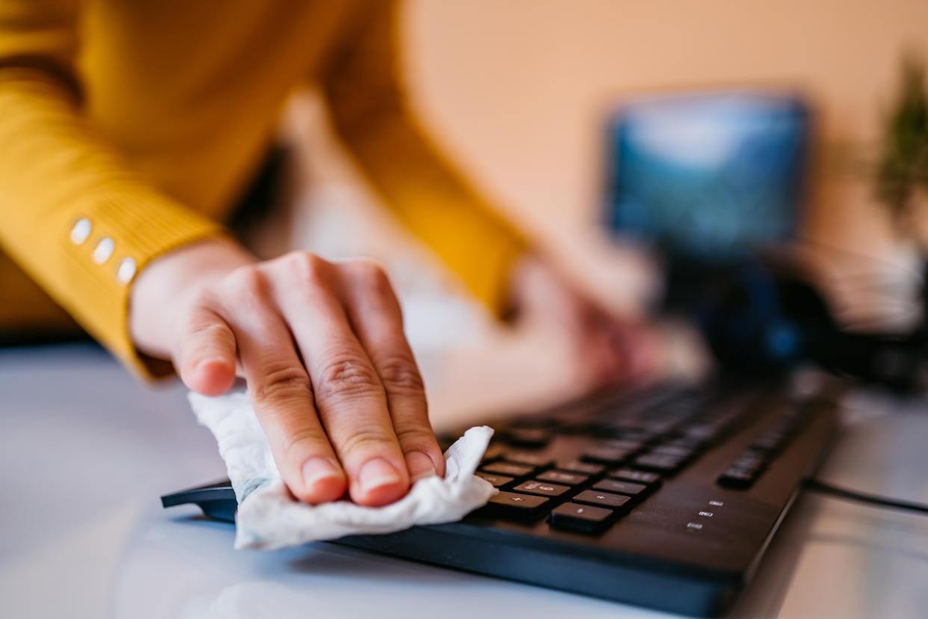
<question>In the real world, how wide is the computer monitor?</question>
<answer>16.1 in.</answer>
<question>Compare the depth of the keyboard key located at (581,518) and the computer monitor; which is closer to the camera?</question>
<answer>The keyboard key.</answer>
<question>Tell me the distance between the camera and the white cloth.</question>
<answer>13.8 in.</answer>
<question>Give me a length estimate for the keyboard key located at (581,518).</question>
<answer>0.9 in.</answer>
